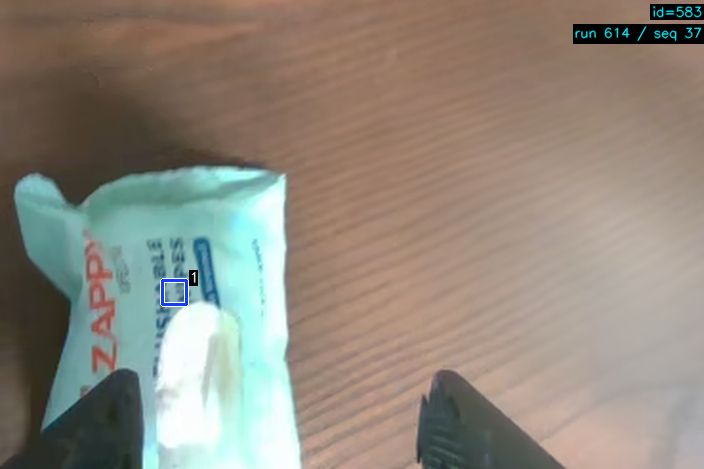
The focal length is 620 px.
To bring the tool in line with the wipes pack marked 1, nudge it left.
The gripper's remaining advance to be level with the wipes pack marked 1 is 46mm.
